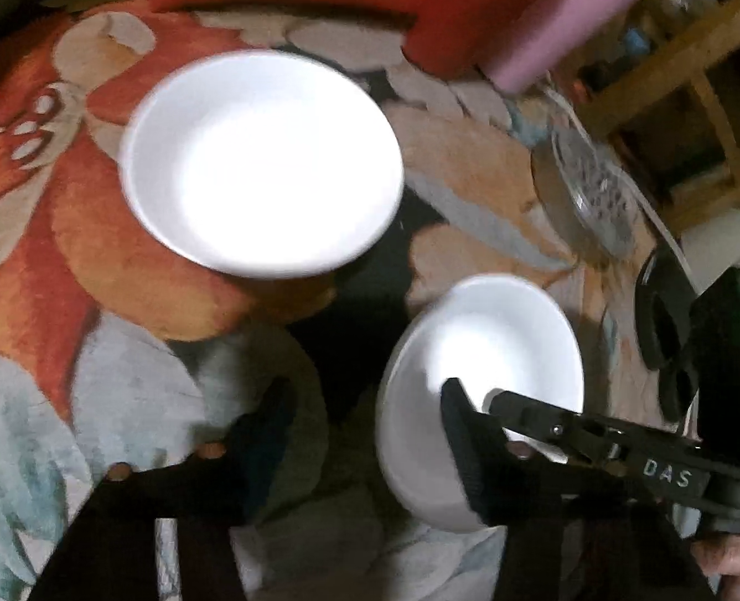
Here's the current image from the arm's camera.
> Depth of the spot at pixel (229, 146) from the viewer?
~13.3 centimeters
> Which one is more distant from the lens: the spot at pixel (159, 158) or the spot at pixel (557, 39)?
The spot at pixel (557, 39)
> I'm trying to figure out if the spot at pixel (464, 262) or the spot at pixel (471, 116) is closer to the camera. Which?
The spot at pixel (464, 262)
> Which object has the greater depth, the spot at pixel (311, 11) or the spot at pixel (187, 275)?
The spot at pixel (311, 11)
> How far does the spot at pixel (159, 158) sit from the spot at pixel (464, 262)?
~17.0 centimeters
